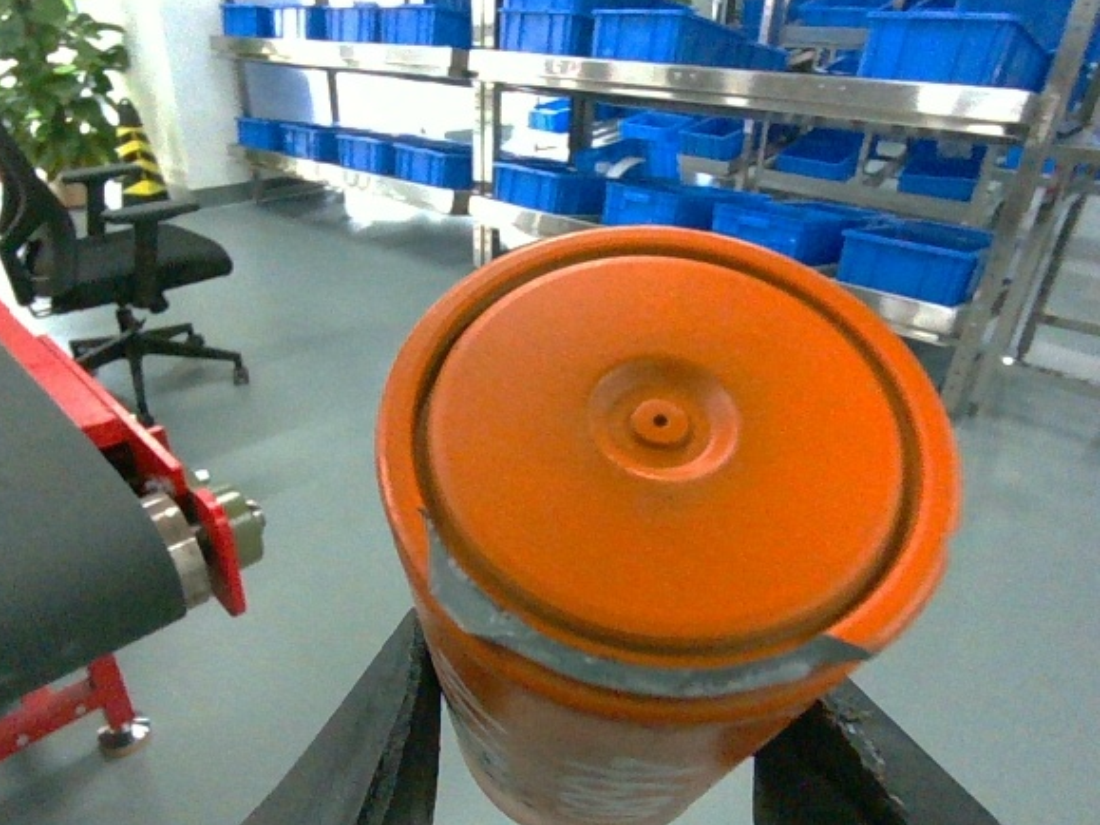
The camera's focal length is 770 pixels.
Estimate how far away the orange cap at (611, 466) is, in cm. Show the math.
Real span ≈ 4.5 cm
Edge pixels: (460, 281), (807, 707)
Span in pixels = √((807 − 460)² + (707 − 281)²) = 549 px
Distance from the camera = focal length × real span ÷ span in pixels = 770 × 4.5 ÷ 549 = 6.3 cm
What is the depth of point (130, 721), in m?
1.271
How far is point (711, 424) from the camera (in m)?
0.064
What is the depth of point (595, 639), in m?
0.060
